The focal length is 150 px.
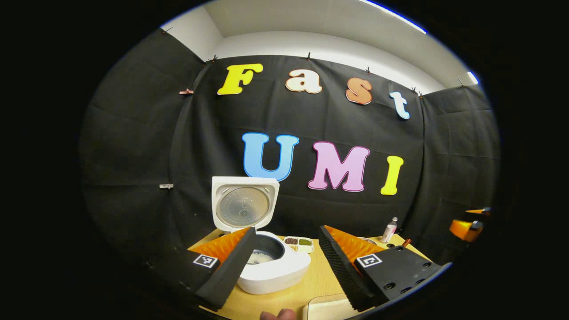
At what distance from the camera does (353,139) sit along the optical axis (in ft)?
2.488

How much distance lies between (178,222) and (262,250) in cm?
71.2

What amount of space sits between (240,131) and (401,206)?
123.9cm

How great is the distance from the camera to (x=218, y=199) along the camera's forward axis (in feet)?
1.347

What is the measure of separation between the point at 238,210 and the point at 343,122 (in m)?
0.765

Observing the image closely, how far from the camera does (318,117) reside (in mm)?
791

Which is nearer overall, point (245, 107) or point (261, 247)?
point (261, 247)

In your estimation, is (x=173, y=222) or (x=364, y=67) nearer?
(x=173, y=222)

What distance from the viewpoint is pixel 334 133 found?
2.545ft

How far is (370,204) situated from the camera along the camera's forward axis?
73.2 cm

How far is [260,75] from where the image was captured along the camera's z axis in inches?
31.16

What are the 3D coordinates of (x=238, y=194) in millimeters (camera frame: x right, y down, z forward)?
(-154, 121, 445)

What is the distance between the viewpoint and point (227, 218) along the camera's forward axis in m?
0.447

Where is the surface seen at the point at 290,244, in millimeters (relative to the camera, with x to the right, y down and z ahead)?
(27, 483, 626)

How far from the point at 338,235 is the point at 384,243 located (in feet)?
2.730

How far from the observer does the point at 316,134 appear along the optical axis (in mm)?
790

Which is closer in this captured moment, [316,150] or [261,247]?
[261,247]

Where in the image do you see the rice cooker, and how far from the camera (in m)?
(271, 266), 0.280 m
